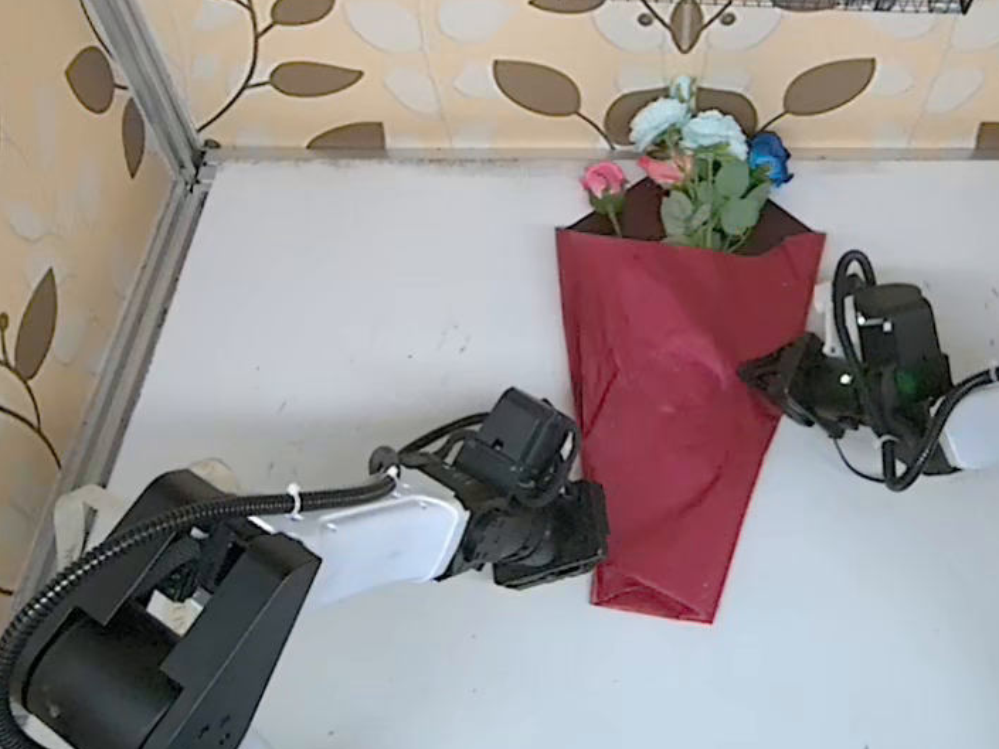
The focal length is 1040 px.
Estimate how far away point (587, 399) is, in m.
0.97
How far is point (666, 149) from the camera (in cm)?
117.9
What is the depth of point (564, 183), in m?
1.21
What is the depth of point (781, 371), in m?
0.94
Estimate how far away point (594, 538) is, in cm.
81.7
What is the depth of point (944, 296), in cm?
109.9
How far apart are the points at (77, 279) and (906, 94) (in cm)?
91.0
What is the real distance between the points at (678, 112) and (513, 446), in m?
0.54
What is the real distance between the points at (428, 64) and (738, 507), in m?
0.60
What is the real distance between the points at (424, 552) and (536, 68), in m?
0.67
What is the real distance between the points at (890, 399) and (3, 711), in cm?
62.9
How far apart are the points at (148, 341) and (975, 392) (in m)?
0.82
